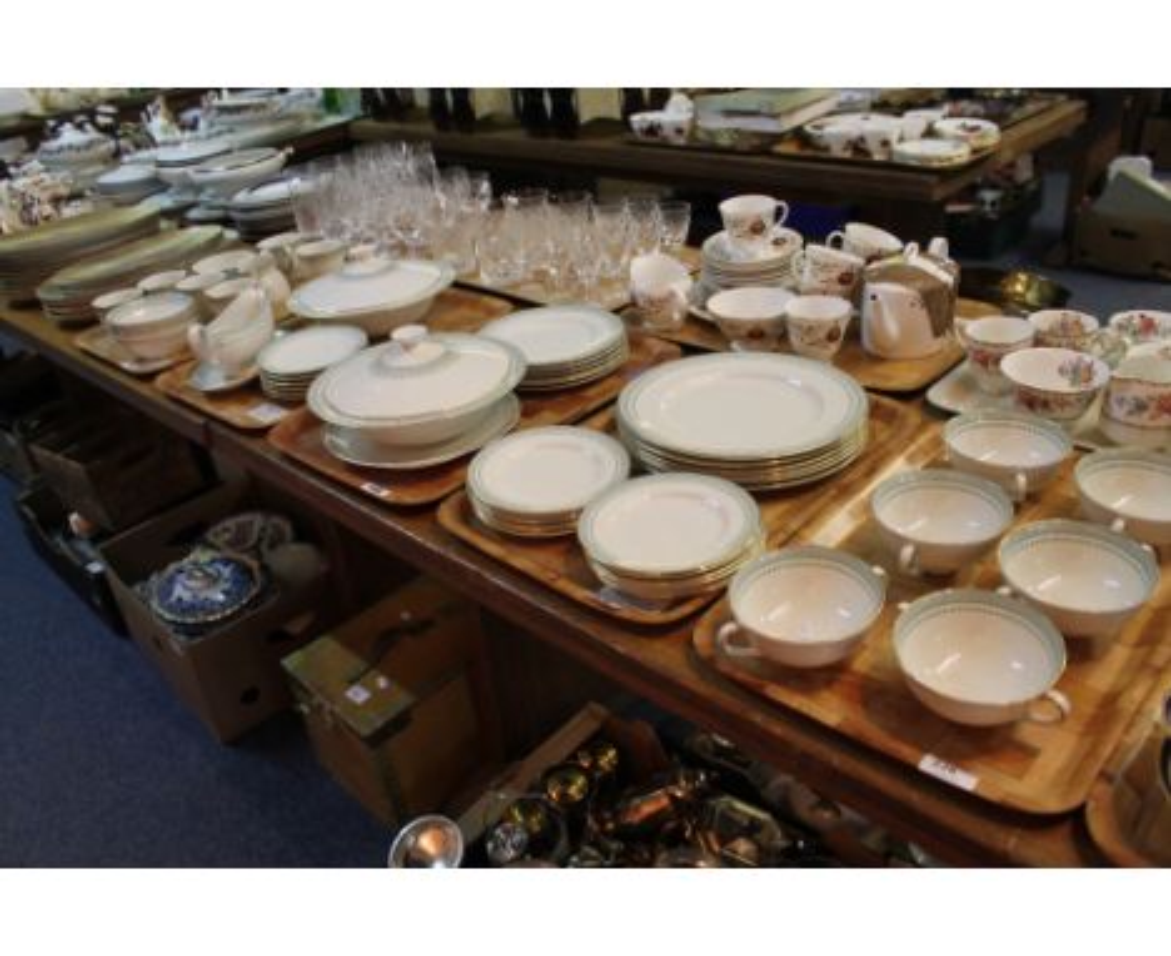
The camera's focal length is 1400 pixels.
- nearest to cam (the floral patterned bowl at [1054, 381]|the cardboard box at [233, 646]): the floral patterned bowl
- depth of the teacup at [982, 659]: 3.8 ft
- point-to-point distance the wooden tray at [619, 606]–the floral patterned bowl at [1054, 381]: 1.7 ft
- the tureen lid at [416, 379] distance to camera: 5.0 ft
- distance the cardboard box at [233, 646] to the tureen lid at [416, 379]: 2.4 ft
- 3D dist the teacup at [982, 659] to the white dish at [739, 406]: 1.4 ft
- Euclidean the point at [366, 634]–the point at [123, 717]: 1.8 ft
